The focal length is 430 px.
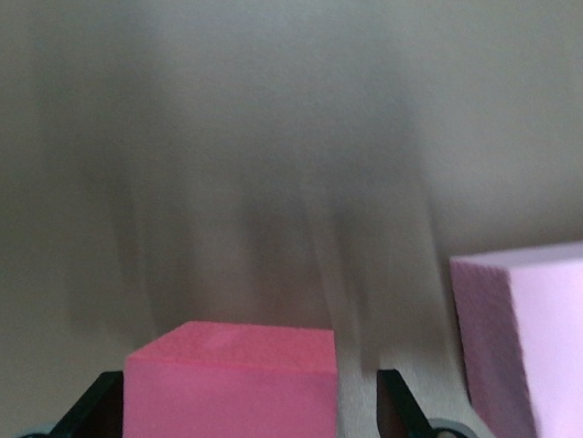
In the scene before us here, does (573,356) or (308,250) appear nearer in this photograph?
(573,356)

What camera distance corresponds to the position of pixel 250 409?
0.11 metres

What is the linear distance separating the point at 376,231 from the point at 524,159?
2.47 inches

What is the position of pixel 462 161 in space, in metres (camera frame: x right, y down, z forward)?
(0.067, -0.022, 0.168)

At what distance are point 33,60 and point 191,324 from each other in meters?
0.14

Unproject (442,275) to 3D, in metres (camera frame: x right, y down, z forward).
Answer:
(0.058, 0.022, 0.166)

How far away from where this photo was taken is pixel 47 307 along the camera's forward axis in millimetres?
180

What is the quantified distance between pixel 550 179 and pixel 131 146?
0.17 m

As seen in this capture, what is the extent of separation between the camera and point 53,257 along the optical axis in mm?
181

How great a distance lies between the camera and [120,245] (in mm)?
178

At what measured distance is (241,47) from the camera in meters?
0.18

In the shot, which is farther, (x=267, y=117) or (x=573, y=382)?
(x=267, y=117)

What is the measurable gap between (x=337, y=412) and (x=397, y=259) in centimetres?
6.4

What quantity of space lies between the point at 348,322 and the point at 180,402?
7.7 cm

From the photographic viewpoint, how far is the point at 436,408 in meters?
0.16

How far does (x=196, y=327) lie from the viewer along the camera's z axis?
0.16m

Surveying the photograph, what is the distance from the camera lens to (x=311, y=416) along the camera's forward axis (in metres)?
0.11

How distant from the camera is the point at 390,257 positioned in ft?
0.55

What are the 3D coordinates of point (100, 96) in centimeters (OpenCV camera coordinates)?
(-8.3, -5.3, 18.3)
